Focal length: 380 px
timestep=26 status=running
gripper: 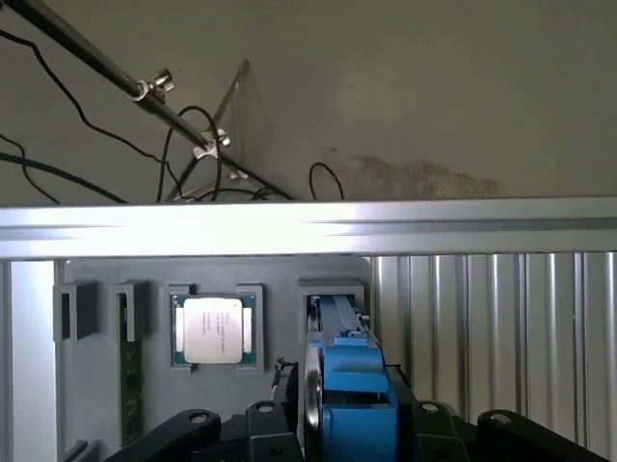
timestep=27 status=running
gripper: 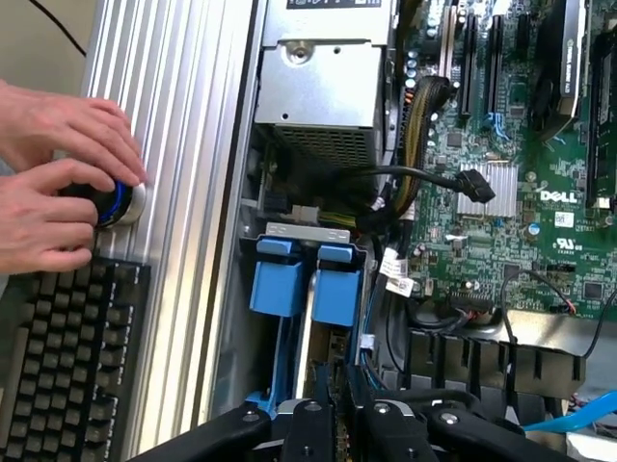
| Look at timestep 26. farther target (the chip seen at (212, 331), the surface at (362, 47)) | surface at (362, 47) |
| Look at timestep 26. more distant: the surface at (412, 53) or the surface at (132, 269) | surface at (412, 53) |
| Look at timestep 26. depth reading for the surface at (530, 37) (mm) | 1110 |
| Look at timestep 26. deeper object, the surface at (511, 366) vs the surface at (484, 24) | surface at (484, 24) |
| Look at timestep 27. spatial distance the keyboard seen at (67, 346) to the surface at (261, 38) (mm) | 333 |
